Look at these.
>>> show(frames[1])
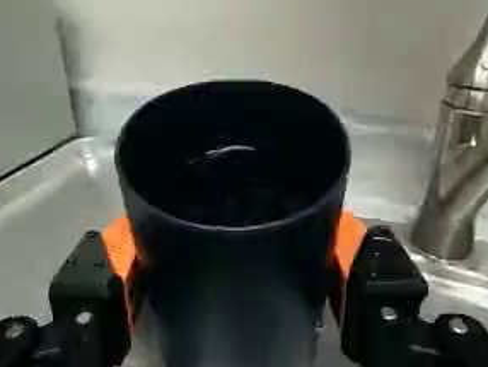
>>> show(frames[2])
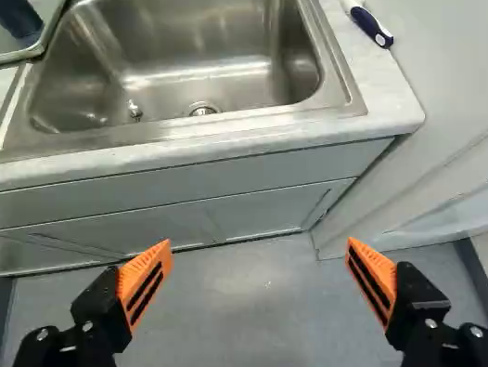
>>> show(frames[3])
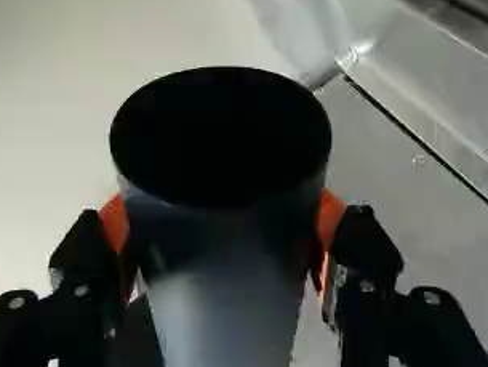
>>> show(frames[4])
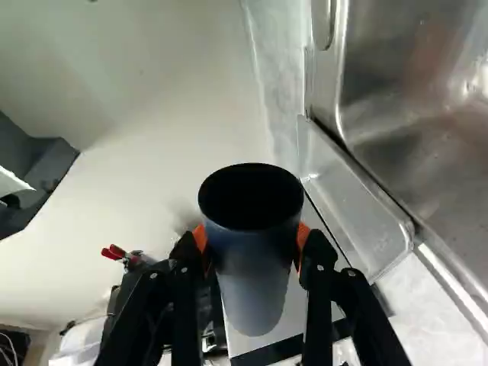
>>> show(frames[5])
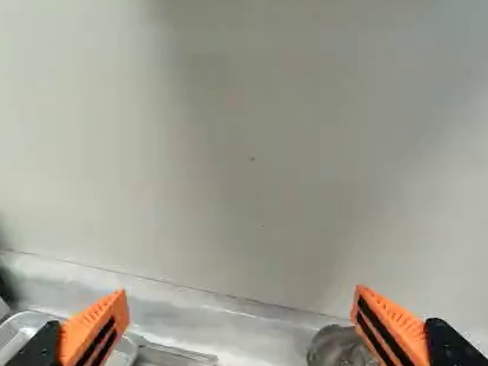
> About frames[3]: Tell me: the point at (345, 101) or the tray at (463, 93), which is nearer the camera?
tray at (463, 93)
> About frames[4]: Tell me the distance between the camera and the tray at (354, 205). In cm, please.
34.8
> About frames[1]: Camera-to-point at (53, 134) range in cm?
54.3
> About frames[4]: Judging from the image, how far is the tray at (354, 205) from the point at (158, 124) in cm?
44.9
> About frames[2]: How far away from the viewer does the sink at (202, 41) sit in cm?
67.3
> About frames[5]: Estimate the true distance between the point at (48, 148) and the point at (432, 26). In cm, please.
38.2
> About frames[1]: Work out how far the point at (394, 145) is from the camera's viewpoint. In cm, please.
46.5
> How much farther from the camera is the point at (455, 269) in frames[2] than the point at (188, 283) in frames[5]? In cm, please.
66.6
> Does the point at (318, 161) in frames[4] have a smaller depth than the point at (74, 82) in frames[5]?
no
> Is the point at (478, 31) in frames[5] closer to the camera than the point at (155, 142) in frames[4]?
yes
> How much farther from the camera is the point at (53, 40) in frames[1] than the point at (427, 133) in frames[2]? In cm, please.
14.7
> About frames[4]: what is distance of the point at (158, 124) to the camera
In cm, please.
40.9
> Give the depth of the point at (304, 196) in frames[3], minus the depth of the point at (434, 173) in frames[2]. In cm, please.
-24.6
